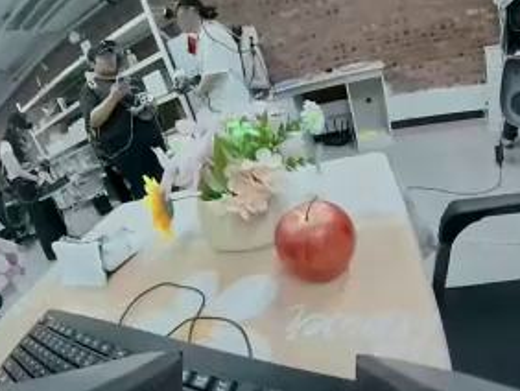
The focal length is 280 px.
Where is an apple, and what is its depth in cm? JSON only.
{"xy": [316, 238], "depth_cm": 24.6}
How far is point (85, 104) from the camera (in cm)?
167.6
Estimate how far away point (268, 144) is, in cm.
32.2
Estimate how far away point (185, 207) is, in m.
0.57
